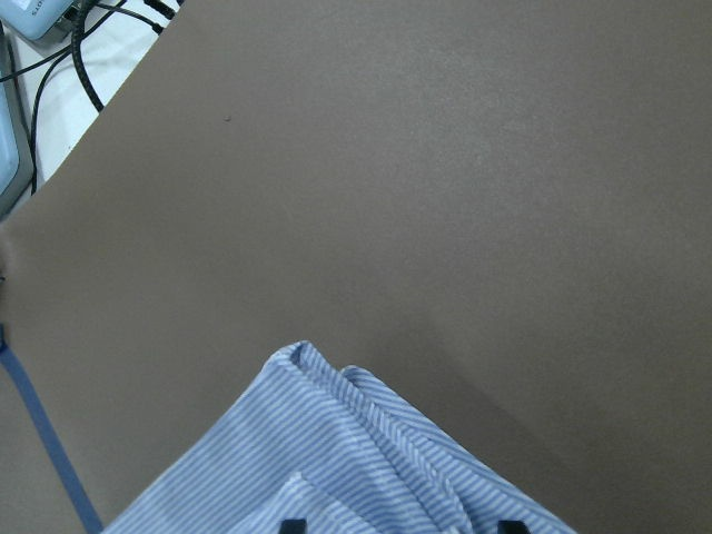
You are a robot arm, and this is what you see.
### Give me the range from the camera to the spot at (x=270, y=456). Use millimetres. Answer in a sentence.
The spot at (x=270, y=456) appears at a camera distance of 191 mm.

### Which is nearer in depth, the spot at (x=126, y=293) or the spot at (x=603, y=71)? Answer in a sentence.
Of the spot at (x=603, y=71) and the spot at (x=126, y=293), the one nearer the lens is the spot at (x=603, y=71).

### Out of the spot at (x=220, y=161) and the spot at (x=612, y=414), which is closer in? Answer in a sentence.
Looking at the spot at (x=220, y=161) and the spot at (x=612, y=414), the camera sits closer to the spot at (x=612, y=414).

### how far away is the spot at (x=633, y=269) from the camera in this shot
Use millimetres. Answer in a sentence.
The distance from the camera to the spot at (x=633, y=269) is 178 mm.

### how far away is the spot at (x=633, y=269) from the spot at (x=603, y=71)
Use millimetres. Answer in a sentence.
In the real scene, the spot at (x=603, y=71) and the spot at (x=633, y=269) are separated by 76 mm, point to point.

